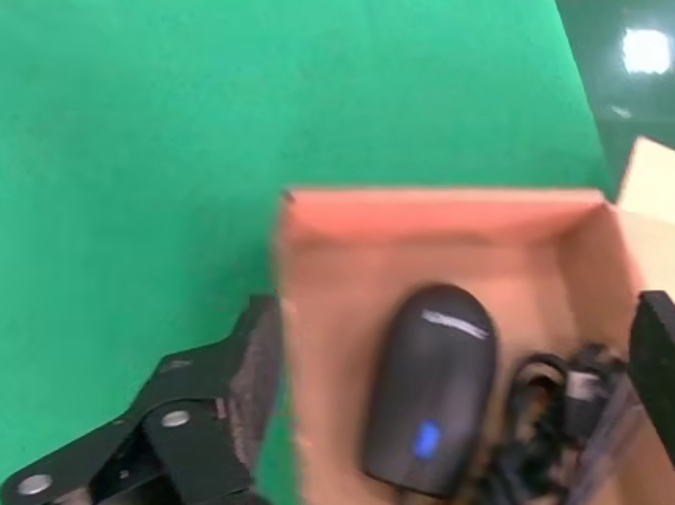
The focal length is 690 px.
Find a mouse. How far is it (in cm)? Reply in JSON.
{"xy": [438, 350], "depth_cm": 31.1}
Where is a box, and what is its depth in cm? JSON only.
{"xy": [553, 251], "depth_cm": 38.0}
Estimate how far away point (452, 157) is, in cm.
41.1
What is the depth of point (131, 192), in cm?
33.6
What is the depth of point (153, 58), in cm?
37.4
